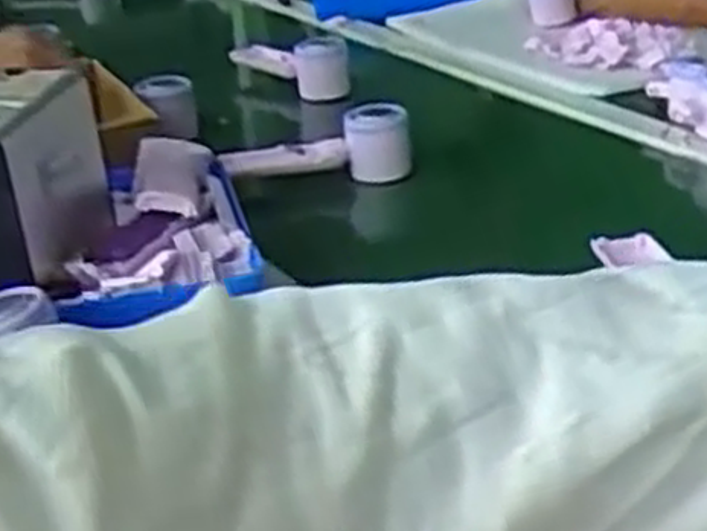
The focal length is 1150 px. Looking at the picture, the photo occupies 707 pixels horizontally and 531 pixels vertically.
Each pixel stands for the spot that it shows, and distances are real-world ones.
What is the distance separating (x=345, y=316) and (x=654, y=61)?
3.031 feet

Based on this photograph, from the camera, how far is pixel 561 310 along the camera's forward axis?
1.083 ft

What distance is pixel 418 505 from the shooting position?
30.8cm

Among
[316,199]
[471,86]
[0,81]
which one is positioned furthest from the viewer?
[471,86]

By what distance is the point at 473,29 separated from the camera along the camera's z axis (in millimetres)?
1473

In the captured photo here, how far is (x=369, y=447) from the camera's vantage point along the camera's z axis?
1.002 feet

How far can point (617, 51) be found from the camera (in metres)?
1.192

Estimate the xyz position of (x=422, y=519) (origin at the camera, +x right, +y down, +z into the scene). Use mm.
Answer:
(19, 68, 307)

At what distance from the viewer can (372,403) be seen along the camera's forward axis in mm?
312

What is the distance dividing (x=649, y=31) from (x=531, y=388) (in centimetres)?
98.3

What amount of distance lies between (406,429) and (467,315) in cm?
4.0

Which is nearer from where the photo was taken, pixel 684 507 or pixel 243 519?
pixel 243 519

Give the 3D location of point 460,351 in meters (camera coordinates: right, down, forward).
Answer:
(0.030, 0.024, 0.323)

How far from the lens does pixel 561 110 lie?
3.830ft

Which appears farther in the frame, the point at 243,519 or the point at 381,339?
the point at 381,339

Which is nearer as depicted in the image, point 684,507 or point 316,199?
point 684,507

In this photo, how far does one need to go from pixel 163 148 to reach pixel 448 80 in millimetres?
455

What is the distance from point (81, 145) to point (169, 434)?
539mm

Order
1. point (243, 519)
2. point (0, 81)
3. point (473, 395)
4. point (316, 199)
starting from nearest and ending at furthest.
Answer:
point (243, 519)
point (473, 395)
point (0, 81)
point (316, 199)

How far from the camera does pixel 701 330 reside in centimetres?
32.6

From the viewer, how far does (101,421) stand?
271 millimetres

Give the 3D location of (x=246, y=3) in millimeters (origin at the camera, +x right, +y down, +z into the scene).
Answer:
(-149, -365, 1632)

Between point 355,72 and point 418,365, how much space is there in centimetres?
102.7
